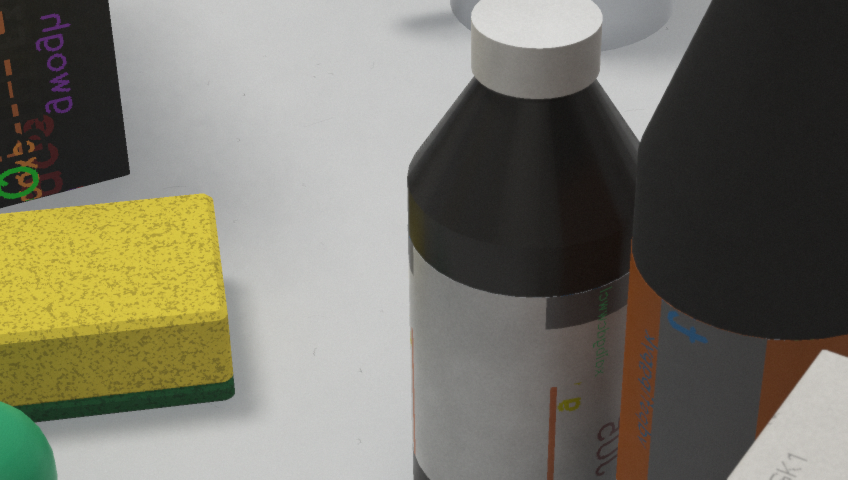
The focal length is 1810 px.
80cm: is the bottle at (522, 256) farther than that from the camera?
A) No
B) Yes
A)

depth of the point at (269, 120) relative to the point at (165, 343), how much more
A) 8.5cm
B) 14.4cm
B)

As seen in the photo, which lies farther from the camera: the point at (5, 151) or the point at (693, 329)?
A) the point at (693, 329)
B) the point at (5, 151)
B)

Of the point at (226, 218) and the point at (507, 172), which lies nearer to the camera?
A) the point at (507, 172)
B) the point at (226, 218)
A)

